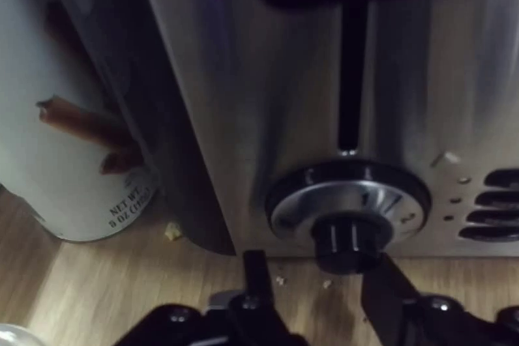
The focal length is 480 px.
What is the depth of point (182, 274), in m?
0.209
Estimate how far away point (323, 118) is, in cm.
12.1
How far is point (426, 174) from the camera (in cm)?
13.7
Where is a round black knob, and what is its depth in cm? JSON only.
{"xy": [352, 238], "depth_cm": 14.2}
